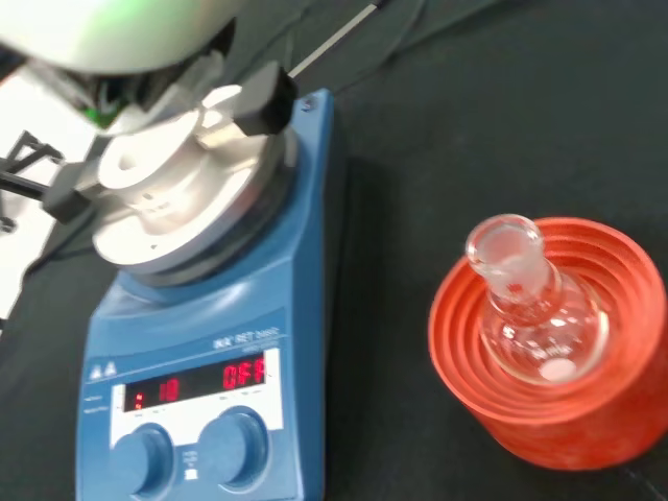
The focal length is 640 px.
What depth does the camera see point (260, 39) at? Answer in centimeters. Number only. 67.1
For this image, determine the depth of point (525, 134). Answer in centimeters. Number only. 38.8
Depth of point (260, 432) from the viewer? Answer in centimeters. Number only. 31.0
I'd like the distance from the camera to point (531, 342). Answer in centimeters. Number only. 25.1
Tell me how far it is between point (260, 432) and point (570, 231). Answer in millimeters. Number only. 172
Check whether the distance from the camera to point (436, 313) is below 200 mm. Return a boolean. false
